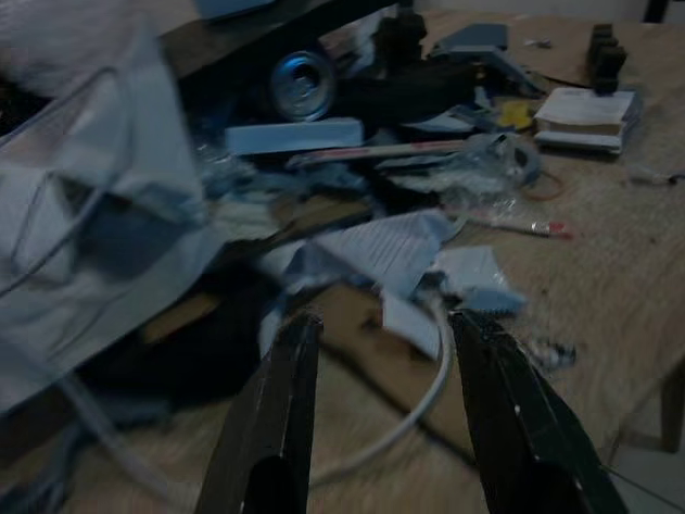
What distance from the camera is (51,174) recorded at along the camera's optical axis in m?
0.187

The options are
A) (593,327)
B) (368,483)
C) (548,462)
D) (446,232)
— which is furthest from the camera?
(446,232)

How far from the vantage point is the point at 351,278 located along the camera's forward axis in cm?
26.3

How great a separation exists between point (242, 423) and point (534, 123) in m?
0.389

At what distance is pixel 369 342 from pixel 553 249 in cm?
13.0

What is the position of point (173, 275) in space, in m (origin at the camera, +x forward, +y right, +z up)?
(0.224, -0.086, -0.009)

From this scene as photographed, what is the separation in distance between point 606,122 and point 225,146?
0.962 ft

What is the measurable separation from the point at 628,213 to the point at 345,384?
0.217m

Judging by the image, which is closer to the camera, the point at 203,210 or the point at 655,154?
the point at 203,210

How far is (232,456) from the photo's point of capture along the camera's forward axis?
6.7cm

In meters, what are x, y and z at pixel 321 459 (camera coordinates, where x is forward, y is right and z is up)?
(0.192, -0.009, -0.088)

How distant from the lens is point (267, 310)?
0.245m

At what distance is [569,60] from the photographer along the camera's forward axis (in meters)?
0.489

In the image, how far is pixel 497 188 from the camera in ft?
1.035

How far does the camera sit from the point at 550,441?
67 mm

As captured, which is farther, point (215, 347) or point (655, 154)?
point (655, 154)

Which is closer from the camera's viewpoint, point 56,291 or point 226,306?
point 56,291

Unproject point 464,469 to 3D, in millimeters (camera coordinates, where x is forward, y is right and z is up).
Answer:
(180, 50, -87)

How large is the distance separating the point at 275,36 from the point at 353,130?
3.49 inches

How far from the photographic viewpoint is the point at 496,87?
0.446m

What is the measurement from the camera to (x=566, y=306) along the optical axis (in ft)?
0.767

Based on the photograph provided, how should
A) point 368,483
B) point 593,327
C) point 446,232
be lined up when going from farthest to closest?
point 446,232, point 593,327, point 368,483
